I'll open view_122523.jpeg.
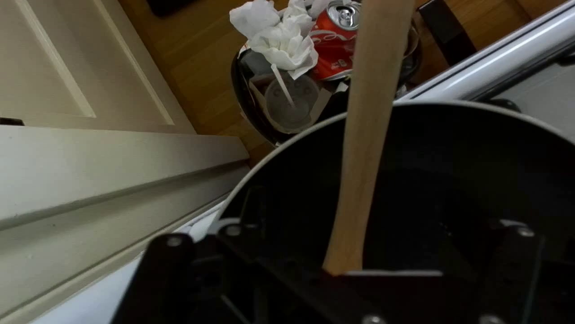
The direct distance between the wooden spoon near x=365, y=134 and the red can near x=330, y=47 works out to thirteen inches.
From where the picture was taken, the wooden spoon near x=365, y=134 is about six inches away.
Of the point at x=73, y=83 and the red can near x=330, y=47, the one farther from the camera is the point at x=73, y=83.
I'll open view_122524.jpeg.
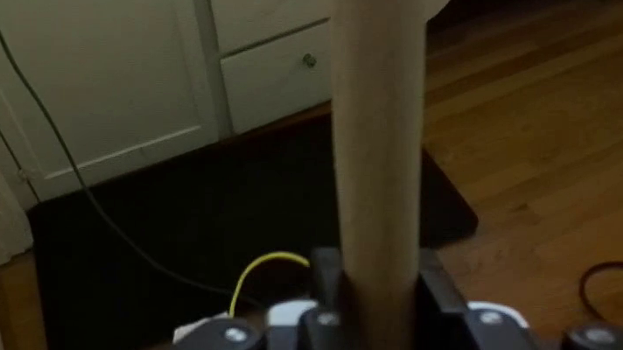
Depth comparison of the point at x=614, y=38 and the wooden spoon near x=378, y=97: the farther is the point at x=614, y=38.
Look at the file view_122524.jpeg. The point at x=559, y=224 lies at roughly fifty-nine inches from the camera.
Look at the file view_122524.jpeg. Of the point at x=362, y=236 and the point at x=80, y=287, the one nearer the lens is the point at x=362, y=236.
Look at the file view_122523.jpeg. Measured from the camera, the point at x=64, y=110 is twenty-four inches away.
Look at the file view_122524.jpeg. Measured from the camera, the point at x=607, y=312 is fifty-three inches away.
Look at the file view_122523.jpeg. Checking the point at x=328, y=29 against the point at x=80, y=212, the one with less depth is the point at x=80, y=212.
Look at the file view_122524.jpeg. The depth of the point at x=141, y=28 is fifty-five inches.
